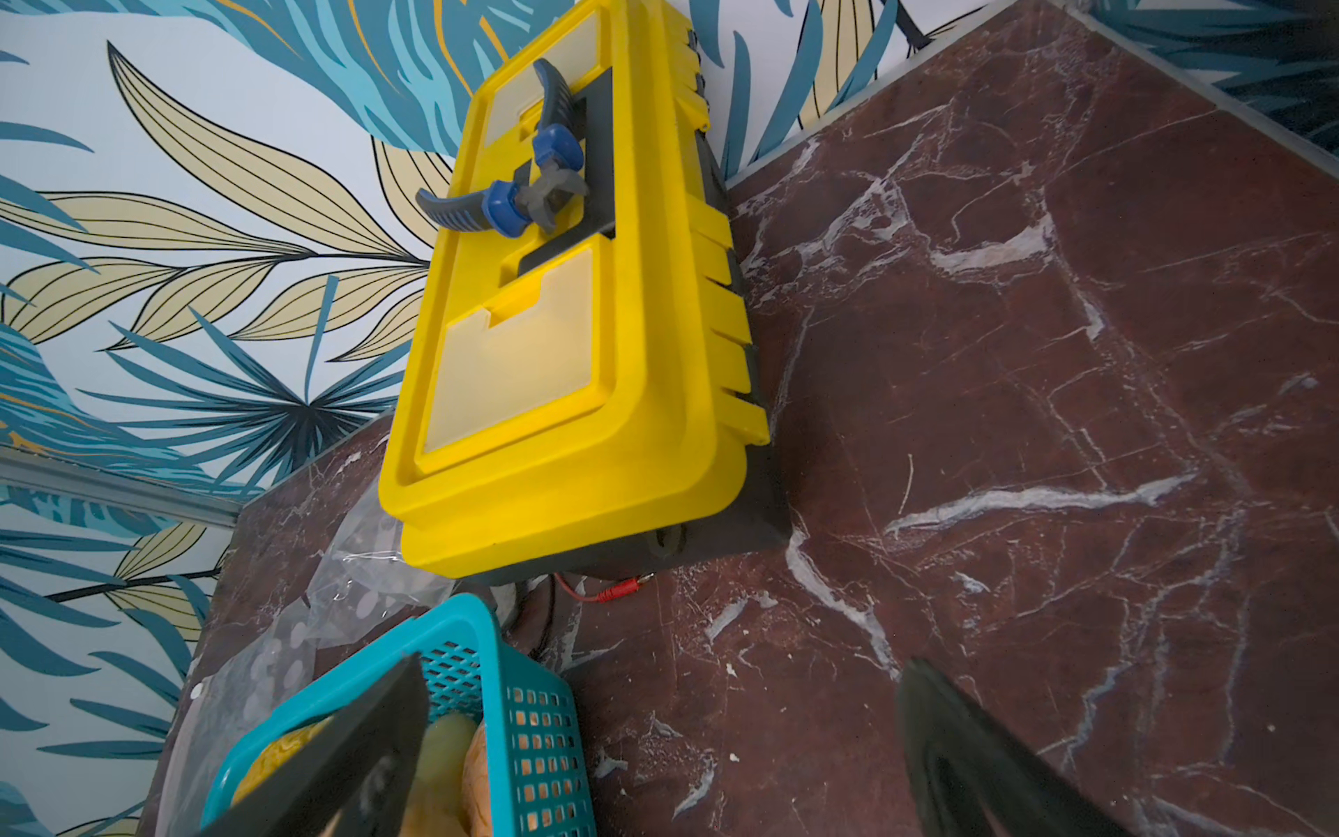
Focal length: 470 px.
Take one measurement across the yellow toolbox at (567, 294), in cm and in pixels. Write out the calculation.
Actual size ≈ 17.2 cm
Edge pixels: (418, 324), (736, 262)
Size in pixels = √((736 - 418)² + (324 - 262)²) = 324 px
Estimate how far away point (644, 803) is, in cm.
27.5
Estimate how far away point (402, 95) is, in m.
0.390
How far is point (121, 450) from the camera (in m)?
0.641
